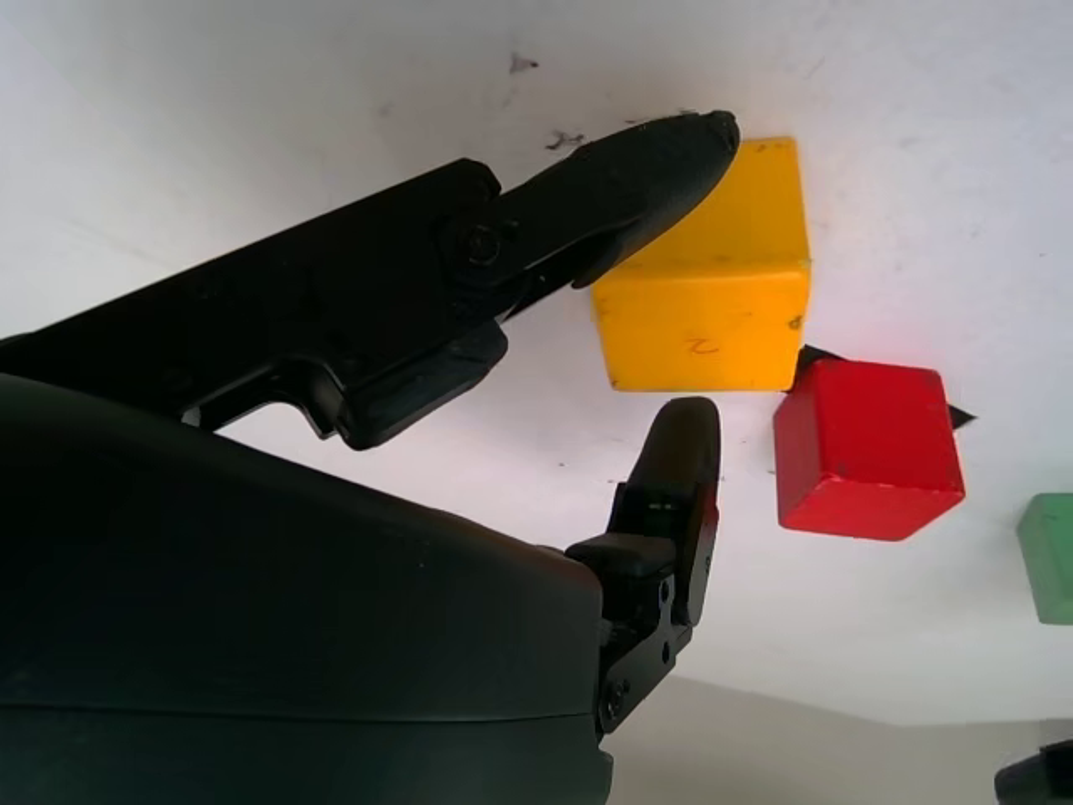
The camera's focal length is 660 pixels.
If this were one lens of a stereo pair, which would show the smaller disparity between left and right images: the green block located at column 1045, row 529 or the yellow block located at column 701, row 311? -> the green block
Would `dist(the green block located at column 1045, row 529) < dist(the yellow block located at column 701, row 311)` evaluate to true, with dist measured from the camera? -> no
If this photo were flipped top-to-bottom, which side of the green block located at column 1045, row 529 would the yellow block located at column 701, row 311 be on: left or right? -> left
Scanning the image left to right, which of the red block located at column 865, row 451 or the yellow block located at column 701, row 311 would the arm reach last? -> the red block
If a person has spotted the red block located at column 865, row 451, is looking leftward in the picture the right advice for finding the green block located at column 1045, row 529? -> no
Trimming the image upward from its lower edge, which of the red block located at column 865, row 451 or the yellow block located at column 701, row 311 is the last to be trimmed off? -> the yellow block
